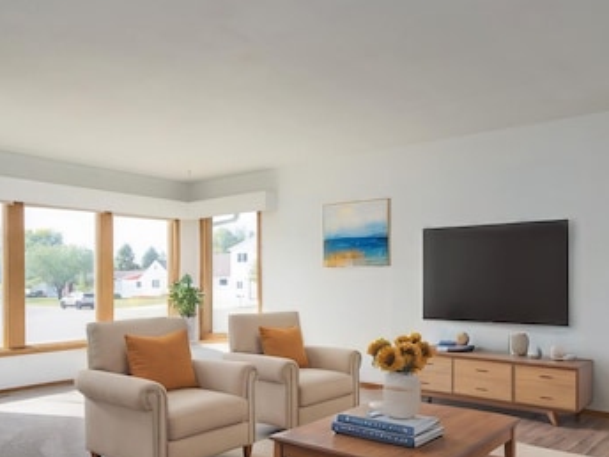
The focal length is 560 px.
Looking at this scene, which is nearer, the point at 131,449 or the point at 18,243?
the point at 131,449

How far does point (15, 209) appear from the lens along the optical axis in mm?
6546

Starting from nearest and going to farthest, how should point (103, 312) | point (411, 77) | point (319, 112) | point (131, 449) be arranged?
point (131, 449), point (411, 77), point (319, 112), point (103, 312)

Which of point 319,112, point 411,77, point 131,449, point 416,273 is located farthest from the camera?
point 416,273

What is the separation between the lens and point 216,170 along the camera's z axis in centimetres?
741

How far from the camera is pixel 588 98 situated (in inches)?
172

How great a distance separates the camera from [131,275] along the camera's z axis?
7579 mm

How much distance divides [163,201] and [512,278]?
4.72 metres

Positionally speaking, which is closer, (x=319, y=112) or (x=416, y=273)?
(x=319, y=112)

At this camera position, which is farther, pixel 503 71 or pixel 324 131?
pixel 324 131

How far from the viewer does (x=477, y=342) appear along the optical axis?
5.35 m

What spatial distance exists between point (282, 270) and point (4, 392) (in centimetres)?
336

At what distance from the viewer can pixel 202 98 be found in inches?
176

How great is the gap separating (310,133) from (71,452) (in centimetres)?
342

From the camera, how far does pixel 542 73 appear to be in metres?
3.87

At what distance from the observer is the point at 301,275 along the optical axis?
690 cm

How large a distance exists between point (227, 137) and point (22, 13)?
8.69 ft

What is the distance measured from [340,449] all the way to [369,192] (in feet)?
13.2

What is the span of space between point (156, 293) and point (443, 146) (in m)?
4.36

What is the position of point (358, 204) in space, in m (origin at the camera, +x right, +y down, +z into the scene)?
(0.62, -0.26, 6.36)

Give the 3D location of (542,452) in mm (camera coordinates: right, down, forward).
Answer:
(1663, 1561, 3720)

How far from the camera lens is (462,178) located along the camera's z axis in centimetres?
558

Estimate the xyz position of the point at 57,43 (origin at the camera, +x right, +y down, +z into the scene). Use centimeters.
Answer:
(-144, -107, 352)
